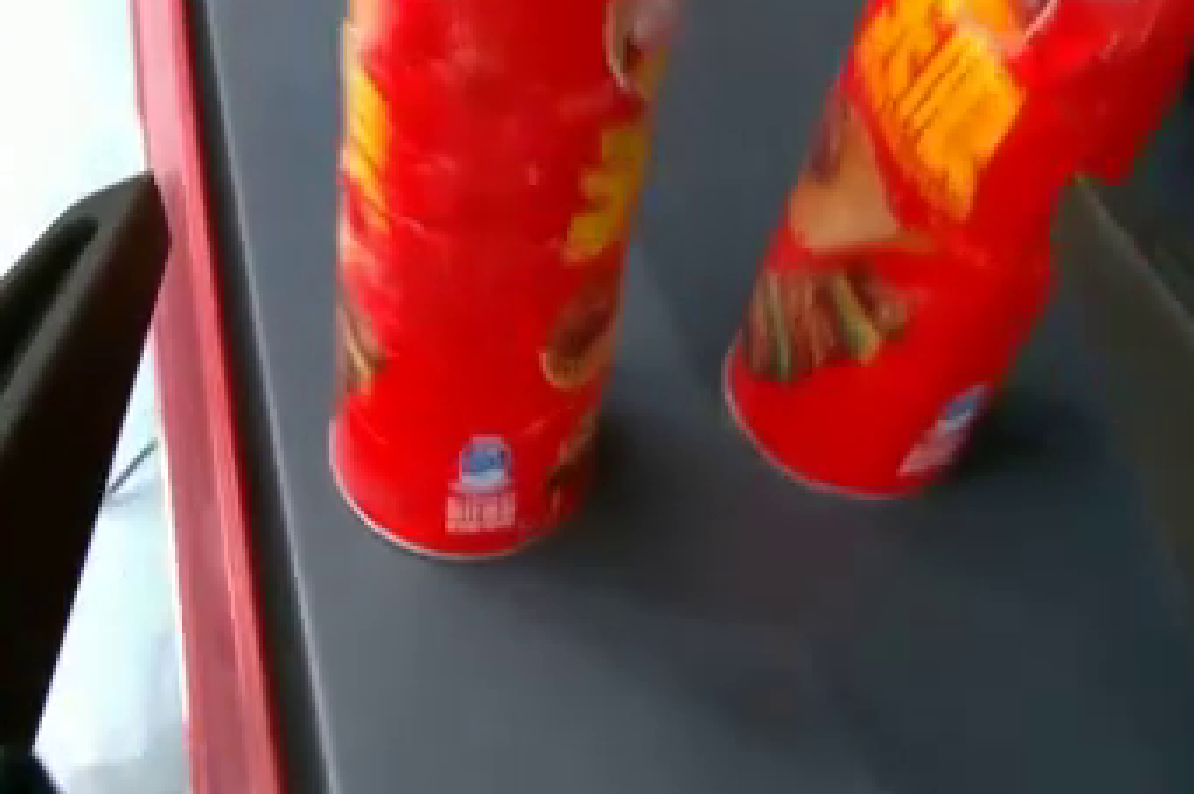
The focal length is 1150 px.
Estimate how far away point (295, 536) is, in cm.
28.4
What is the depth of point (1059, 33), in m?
0.192
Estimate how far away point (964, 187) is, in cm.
22.2
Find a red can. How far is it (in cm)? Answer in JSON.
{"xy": [505, 40], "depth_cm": 17.7}
